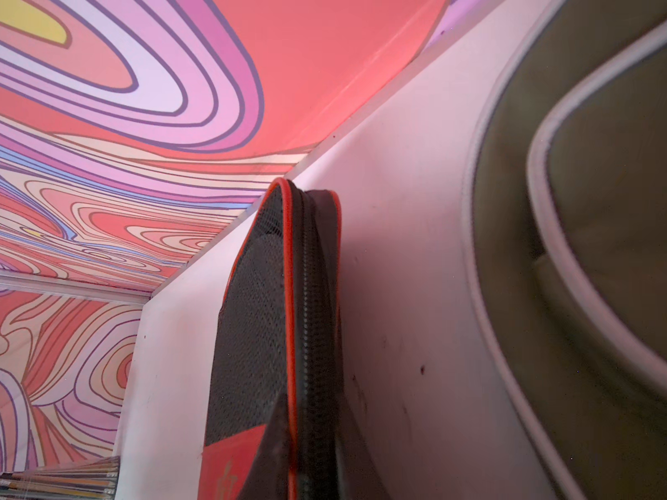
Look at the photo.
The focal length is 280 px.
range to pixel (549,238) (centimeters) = 9
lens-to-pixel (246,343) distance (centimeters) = 17
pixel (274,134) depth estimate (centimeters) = 27
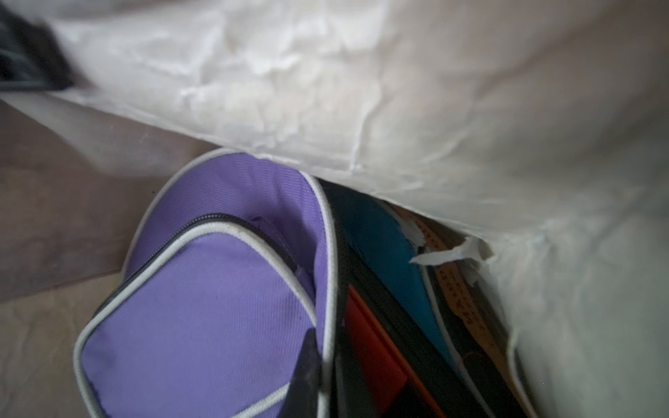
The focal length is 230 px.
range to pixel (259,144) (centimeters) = 7
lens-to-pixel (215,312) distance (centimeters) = 11
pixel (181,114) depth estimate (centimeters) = 7
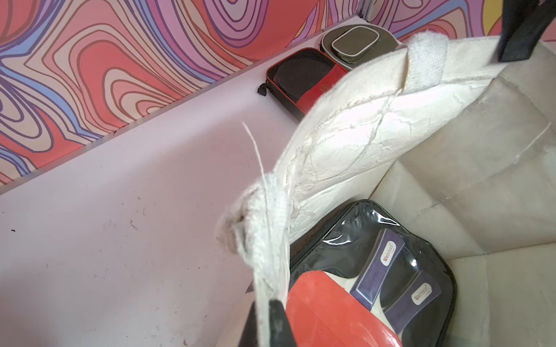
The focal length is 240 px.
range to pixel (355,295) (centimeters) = 28
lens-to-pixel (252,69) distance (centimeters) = 63
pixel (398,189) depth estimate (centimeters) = 31
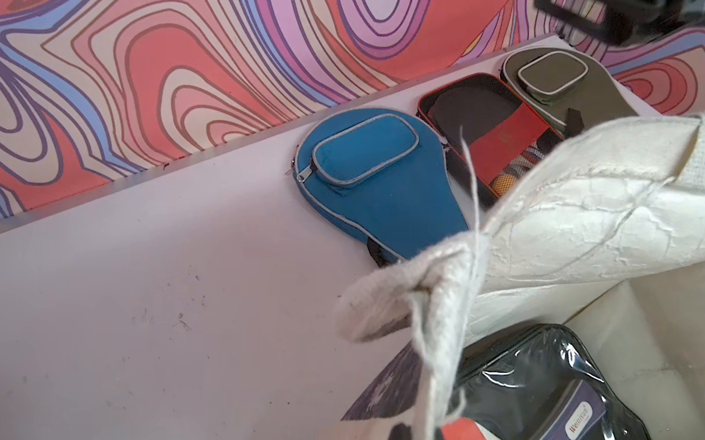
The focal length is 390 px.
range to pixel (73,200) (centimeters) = 56
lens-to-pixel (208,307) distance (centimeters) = 45
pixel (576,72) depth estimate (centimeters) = 66
